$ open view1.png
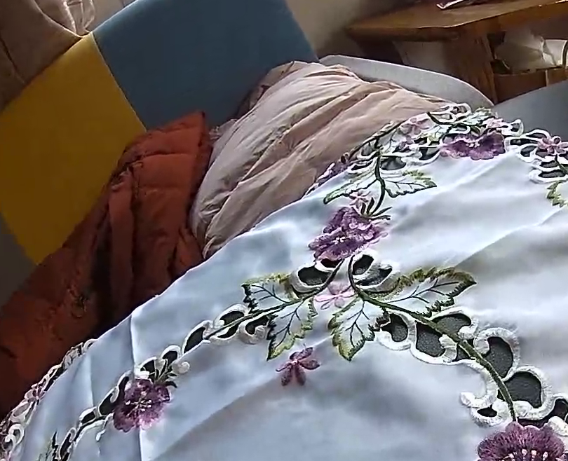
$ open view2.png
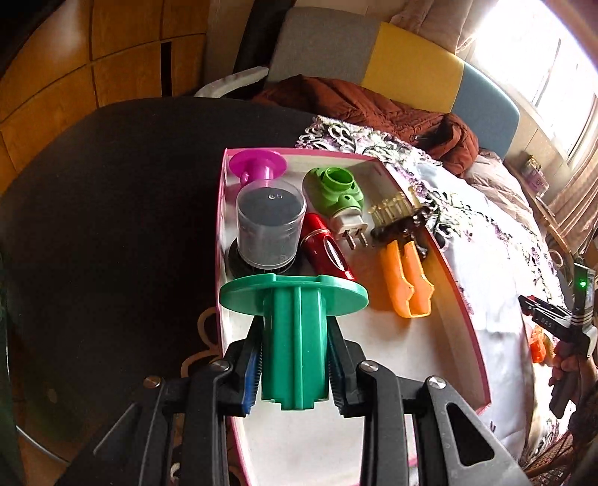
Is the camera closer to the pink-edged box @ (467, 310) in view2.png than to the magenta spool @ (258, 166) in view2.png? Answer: Yes
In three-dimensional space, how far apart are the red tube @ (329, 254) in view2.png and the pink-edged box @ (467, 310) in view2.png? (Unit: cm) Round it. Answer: 13
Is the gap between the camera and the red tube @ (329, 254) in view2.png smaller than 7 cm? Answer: No
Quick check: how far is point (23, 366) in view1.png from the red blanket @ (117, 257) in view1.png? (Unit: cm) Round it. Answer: 24
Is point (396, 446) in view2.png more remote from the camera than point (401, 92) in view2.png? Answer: No
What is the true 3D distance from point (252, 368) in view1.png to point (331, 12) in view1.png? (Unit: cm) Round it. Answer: 113
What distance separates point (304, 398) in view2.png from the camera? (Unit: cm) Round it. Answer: 7
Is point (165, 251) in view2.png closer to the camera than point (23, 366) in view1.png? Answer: Yes
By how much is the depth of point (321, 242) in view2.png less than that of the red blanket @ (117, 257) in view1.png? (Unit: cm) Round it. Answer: 45
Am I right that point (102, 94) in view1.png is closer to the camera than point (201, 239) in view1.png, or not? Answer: No
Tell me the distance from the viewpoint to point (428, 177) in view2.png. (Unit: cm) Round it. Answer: 33
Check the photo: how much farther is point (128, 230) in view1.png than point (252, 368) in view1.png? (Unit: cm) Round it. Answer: 35
